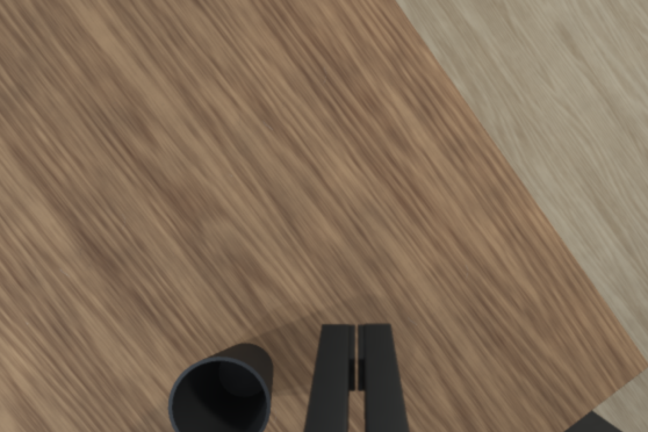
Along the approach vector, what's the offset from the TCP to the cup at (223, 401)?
Looks like 5.0 in.
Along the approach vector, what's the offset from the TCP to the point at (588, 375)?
Looks like 6.3 in.
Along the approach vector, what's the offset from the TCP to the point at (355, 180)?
Looks like 9.9 in.
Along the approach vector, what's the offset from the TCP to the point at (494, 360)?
Looks like 6.5 in.
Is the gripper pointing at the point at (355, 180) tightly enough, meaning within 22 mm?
no
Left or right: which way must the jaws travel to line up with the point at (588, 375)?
Going by the photo, right.
